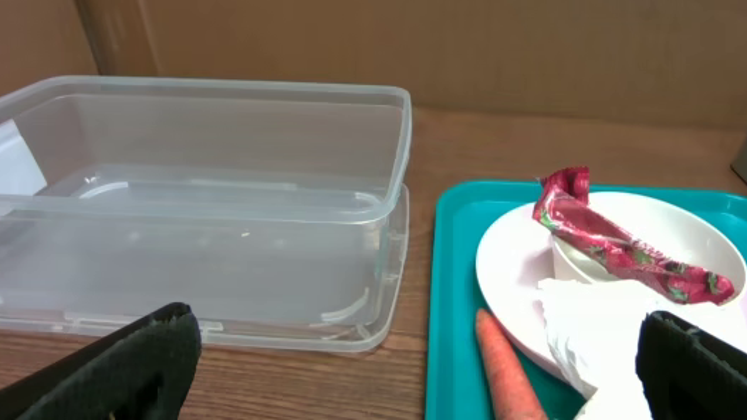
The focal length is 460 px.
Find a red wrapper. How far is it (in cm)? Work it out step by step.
Pixel: (689, 284)
Endpoints: (545, 182), (698, 301)
Apparent span = √((698 - 545)² + (301 - 182)²) = 194 px
Physical span ≈ 11.5 cm
Distance = focal length × physical span / apparent span = 460 × 11.5 / 194 = 27.3 cm
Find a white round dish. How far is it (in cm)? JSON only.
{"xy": [514, 244], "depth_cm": 35.6}
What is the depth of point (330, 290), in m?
0.286
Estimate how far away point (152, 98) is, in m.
0.408
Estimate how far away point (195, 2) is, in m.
0.605
